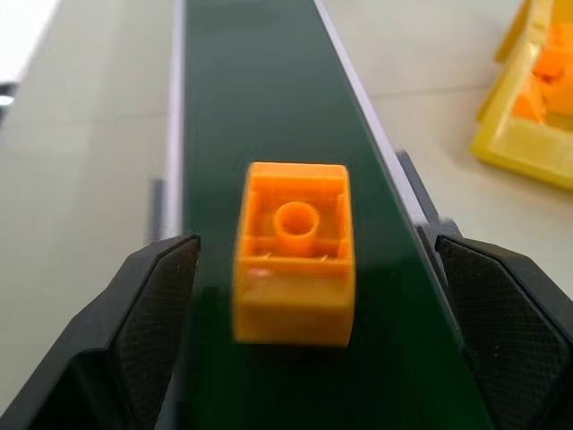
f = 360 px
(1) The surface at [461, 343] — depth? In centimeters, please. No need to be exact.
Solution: 9 cm.
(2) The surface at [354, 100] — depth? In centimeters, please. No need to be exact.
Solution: 16 cm.
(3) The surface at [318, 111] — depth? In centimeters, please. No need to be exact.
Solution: 15 cm.
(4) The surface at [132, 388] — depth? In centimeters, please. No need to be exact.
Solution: 6 cm.
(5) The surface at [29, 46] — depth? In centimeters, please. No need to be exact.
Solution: 32 cm.
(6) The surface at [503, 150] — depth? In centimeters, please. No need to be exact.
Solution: 20 cm.
